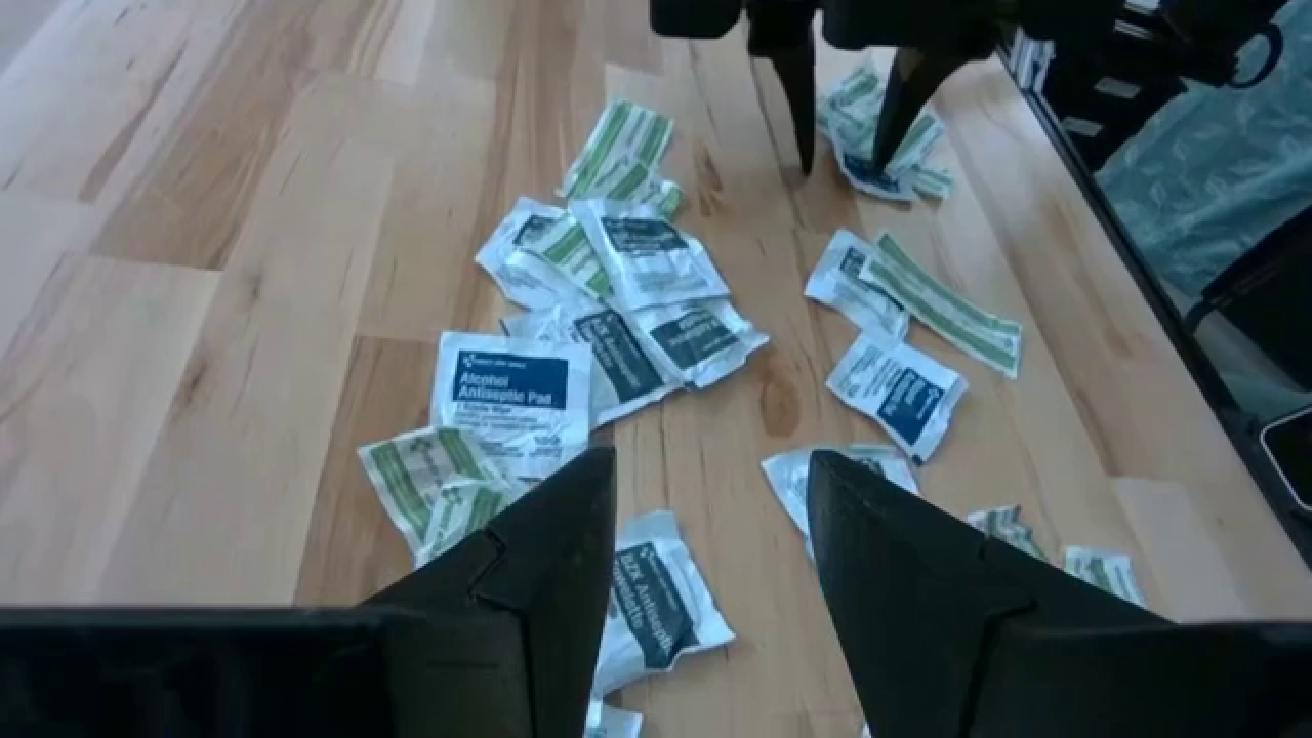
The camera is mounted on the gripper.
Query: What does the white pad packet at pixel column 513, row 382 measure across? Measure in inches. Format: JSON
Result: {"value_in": 2.0}
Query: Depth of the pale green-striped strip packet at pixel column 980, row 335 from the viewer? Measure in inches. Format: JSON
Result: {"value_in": 12.3}
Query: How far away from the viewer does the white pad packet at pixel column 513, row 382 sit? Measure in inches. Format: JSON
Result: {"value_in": 8.8}
